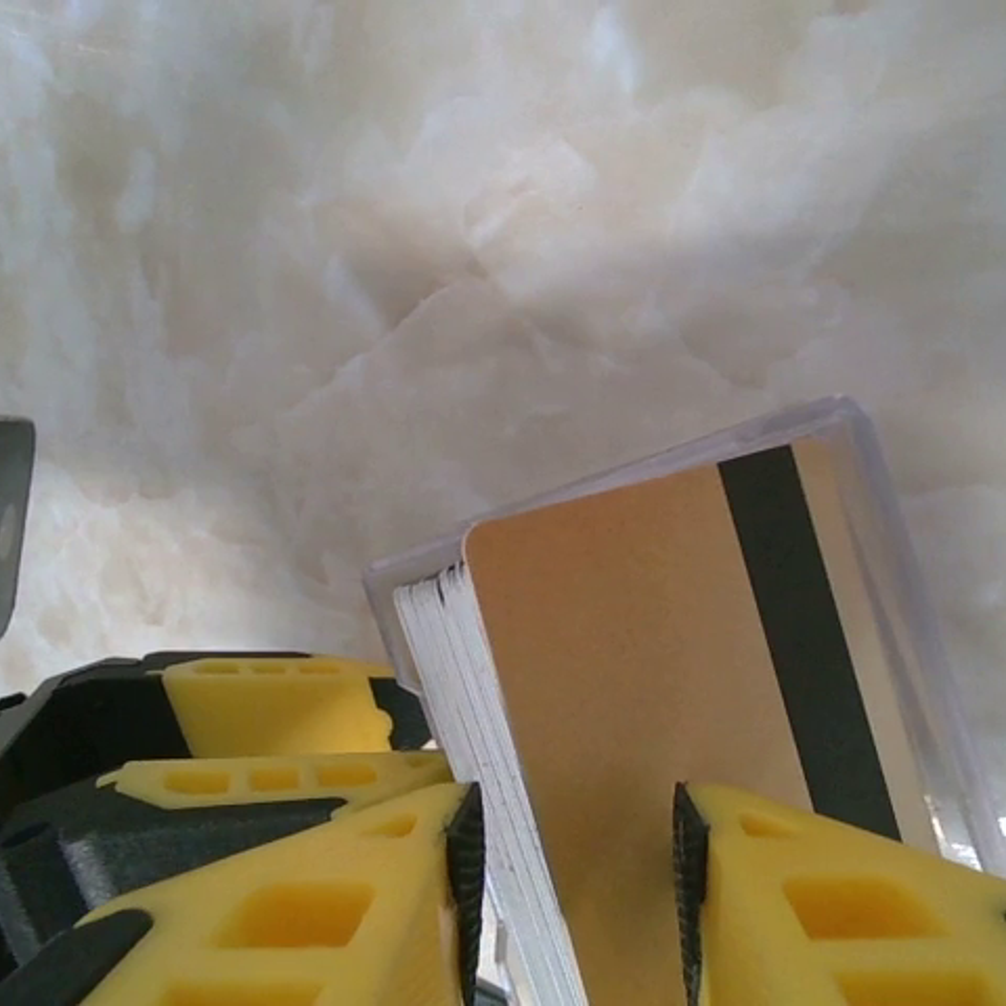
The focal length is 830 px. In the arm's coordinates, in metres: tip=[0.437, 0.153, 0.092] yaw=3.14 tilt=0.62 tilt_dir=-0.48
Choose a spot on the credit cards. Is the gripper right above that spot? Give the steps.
Credit cards: pixel (638, 671)
Spot straight below the gripper: (595, 810)
Gap right in the picture ≈ 0.000 m
Gap up in the picture ≈ 0.013 m
Picture right, in the arm's axes = (cos(yaw), sin(yaw)) = (cos(3.14), sin(3.14)) = (-1.000, 0.002)
Picture up, in the arm's axes = (-sin(yaw), cos(yaw)) = (-0.002, -1.000)
Move = gap right · picture right + gap up · picture up = 0.000 · (-1.000, 0.002) + 0.013 · (-0.002, -1.000) = (0.000, -0.013) m
Goal = tip + move = (0.437, 0.153) + (0.000, -0.013) = (0.437, 0.140) m
Distance to move = √(0.000² + (-0.013)²) = 0.013 m
Lined up (within 0.02 m)? 0.013 < 0.02, so yes
